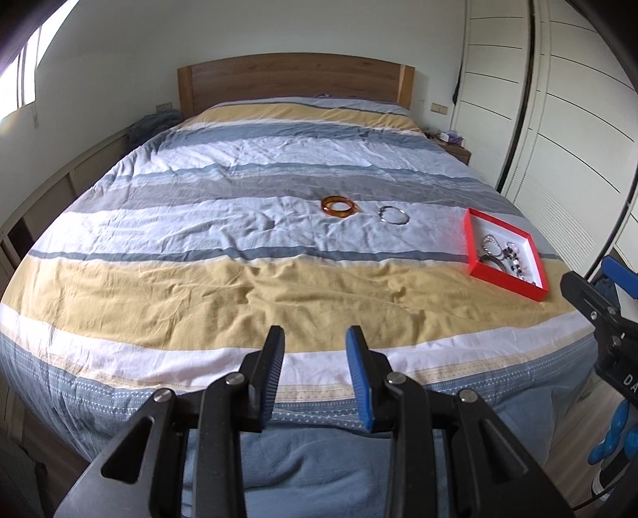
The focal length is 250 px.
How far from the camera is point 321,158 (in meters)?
0.788

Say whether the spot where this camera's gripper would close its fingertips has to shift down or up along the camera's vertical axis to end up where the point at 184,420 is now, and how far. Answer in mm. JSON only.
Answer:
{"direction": "down", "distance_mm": 17}

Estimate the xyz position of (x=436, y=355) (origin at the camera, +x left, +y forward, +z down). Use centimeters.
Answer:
(-15.6, 27.5, 11.3)

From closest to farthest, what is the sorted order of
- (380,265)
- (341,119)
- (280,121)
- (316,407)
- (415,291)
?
(316,407) → (415,291) → (380,265) → (280,121) → (341,119)

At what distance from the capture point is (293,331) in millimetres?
308

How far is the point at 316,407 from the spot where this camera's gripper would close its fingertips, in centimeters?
15.3

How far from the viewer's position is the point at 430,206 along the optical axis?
0.563m

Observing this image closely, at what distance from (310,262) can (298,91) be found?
1.732m

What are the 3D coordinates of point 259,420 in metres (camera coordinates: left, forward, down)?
(0.018, 0.066, 0.048)

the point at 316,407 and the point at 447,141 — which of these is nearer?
the point at 316,407

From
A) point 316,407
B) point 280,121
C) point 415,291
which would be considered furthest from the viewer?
point 280,121

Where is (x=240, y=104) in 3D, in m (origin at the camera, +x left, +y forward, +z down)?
(0.489, 1.284, -1.071)

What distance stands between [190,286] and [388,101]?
1999 millimetres

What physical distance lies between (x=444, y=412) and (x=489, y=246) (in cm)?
56.2

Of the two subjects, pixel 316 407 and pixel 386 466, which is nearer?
pixel 386 466

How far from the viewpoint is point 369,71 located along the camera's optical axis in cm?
140.4

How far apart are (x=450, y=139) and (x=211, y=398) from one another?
2248 millimetres

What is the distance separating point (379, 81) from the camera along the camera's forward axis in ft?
4.801

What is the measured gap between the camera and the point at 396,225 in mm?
496

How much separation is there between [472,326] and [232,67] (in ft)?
6.821

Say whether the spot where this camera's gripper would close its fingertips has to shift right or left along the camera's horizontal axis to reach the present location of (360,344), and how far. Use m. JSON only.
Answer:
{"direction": "right", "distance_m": 0.020}

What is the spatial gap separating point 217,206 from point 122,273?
0.855 ft

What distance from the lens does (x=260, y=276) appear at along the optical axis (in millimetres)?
372

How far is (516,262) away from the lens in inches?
16.77

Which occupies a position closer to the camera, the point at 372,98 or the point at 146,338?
the point at 146,338

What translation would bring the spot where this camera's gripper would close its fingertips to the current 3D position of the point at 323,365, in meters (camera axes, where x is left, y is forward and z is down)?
(-0.010, 0.148, 0.082)

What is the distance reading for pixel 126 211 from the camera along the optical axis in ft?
1.647
